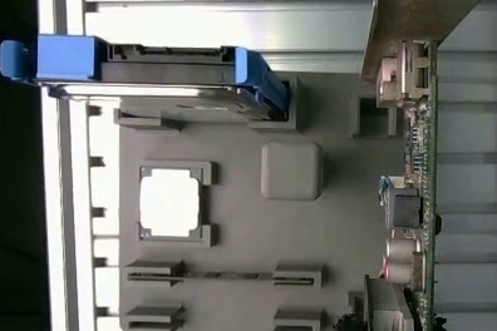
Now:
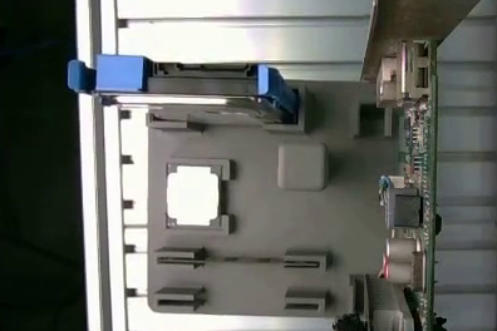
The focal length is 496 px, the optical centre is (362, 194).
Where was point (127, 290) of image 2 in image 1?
[97, 308]
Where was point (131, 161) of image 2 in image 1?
[102, 163]
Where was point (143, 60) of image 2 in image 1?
[95, 41]
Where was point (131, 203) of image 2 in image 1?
[101, 211]
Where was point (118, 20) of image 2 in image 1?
[86, 3]
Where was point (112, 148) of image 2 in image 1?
[79, 148]
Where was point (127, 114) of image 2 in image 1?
[96, 110]
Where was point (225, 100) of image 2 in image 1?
[197, 91]
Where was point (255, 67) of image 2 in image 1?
[232, 49]
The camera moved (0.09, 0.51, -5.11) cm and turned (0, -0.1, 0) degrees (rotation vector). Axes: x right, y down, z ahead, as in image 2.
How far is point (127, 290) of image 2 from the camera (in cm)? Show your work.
In image 1: (97, 308)
Lens distortion: small
Without the rotation = (97, 308) rotated by (0, 0.1, 0) degrees = (98, 308)
Disparity in x = 98 - 127 = -29 px
Pixels from centre = 98 - 362 = -264 px
Depth = (focal length * move right - pixels from centre * move ahead) / disparity = (496 * 0.09 - (-264) * (-5.11)) / (-29) = (44.64 - 1349.04) / (-29) = -1304.4 / (-29) = 45.0 cm
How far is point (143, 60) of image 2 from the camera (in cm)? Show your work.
In image 1: (95, 41)
Lens distortion: small
Without the rotation = (95, 41) rotated by (0, 0.1, 0) degrees = (96, 41)
Disparity in x = 96 - 143 = -47 px
Pixels from centre = 96 - 362 = -266 px
Depth = (focal length * move right - pixels from centre * move ahead) / disparity = (496 * 0.09 - (-266) * (-5.11)) / (-47) = (44.64 - 1359.26) / (-47) = -1314.62 / (-47) = 28.0 cm
